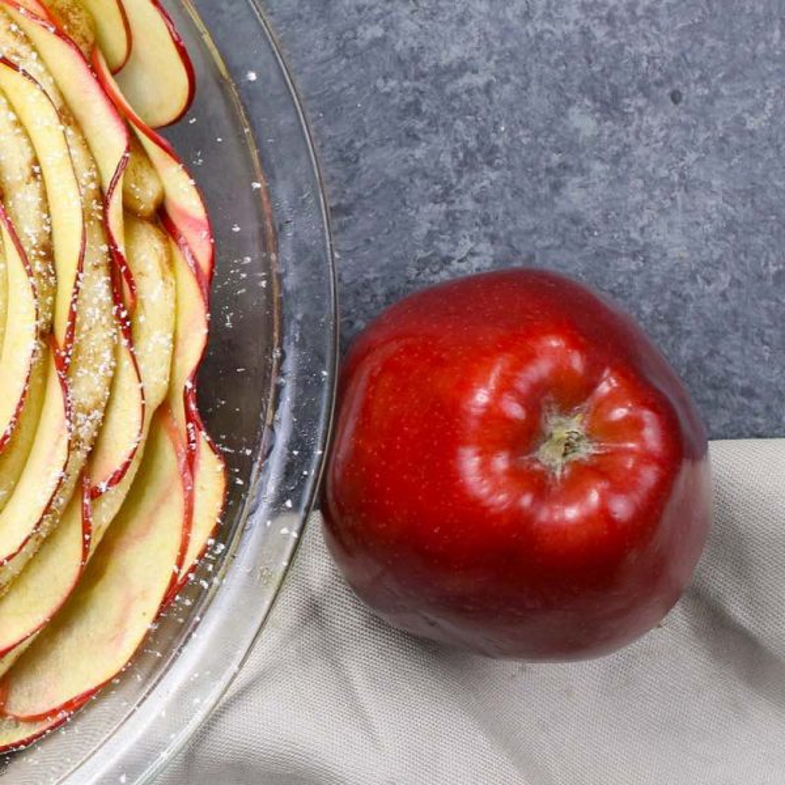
1. distance the red apple at (516, 469) and the surface at (663, 268)
[mm]
The vector from the red apple at (516, 469) to the surface at (663, 268) has a length of 83 mm.
2. distance the surface at (637, 457) and the surface at (117, 240)
[mm]
The vector from the surface at (637, 457) to the surface at (117, 240) has a length of 108 mm.
3. how far away is the red apple at (516, 469) from the camera in this shot
[mm]
The red apple at (516, 469) has a depth from the camera of 386 mm.
4. depth of the surface at (637, 457)
[mm]
The depth of the surface at (637, 457) is 389 mm.
5. I'd like the distance from the camera to the surface at (610, 332). [mm]
Measured from the camera, the surface at (610, 332) is 399 mm away.
6. If I'm looking through this camera, how far away is the surface at (117, 240) in mm?
The distance between the lens and the surface at (117, 240) is 363 mm.
7. Estimate the distance between the camera and the surface at (663, 268). [mm]
Along the camera's viewing axis, the surface at (663, 268) is 448 mm out.
